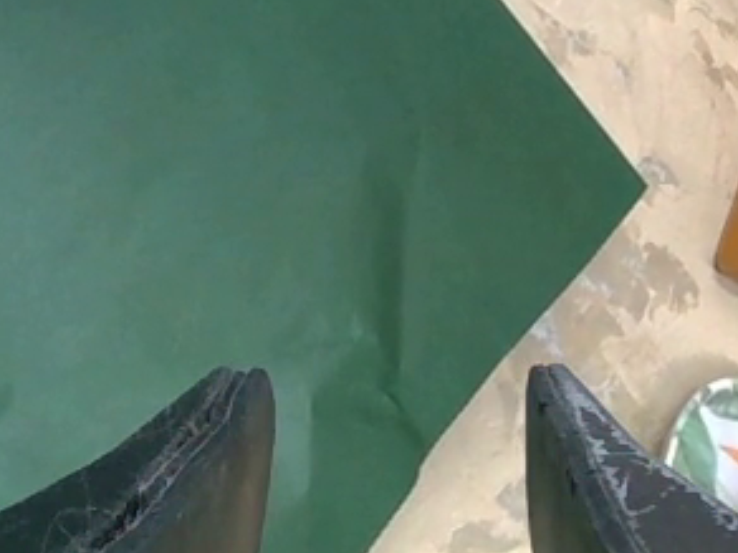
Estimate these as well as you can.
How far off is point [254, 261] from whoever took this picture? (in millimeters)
Roughly 308 millimeters.

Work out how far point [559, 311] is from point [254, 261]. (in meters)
~0.188 meters

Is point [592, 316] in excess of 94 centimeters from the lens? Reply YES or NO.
NO

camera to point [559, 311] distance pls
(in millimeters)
That's 458 millimeters.

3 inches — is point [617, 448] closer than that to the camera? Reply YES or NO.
NO

